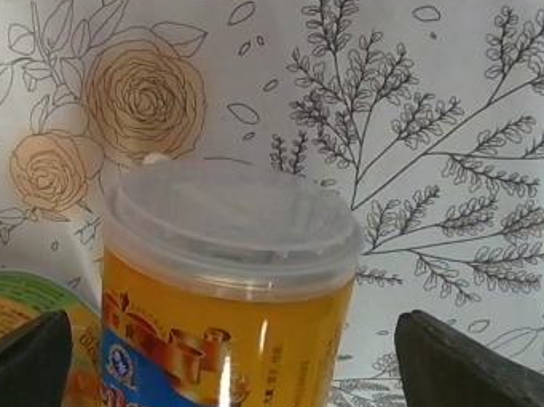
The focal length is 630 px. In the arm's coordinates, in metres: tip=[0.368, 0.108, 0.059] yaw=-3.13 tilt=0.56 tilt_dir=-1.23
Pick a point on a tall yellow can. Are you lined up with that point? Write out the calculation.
Tall yellow can: at (228, 259)
Going straight down, the gripper lands at: (234, 321)
Error right in the picture ≈ 0.001 m
Error up in the picture ≈ 0.020 m
Picture right, in the arm's axes = (cos(yaw), sin(yaw)) = (cos(-3.13), sin(-3.13)) = (-1.000, -0.012)
Picture up, in the arm's axes = (-sin(yaw), cos(yaw)) = (0.012, -1.000)
Move = error right * picture right + error up * picture up = 0.001 * (-1.000, -0.012) + 0.020 * (0.012, -1.000) = (-0.001, -0.020) m
New position = tip + move = (0.368, 0.108) + (-0.001, -0.020) = (0.367, 0.088) m
Length of the move = sqrt((-0.001)^2 + (-0.020)^2) = 0.02002 m
Lined up (within 0.02 m)? 0.02002 >= 0.02, so no
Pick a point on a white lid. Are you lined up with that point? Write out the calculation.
White lid: at (216, 227)
Going straight down, the gripper lands at: (234, 321)
Error right in the picture ≈ -0.003 m
Error up in the picture ≈ 0.025 m
Picture right, in the arm's axes = (cos(yaw), sin(yaw)) = (cos(-3.13), sin(-3.13)) = (-1.000, -0.012)
Picture up, in the arm's axes = (-sin(yaw), cos(yaw)) = (0.012, -1.000)
Move = error right * picture right + error up * picture up = -0.003 * (-1.000, -0.012) + 0.025 * (0.012, -1.000) = (0.003, -0.025) m
New position = tip + move = (0.368, 0.108) + (0.003, -0.025) = (0.371, 0.083) m
Length of the move = sqrt(0.003^2 + (-0.025)^2) = 0.025 m
Lined up (within 0.02 m)? 0.025 >= 0.02, so no
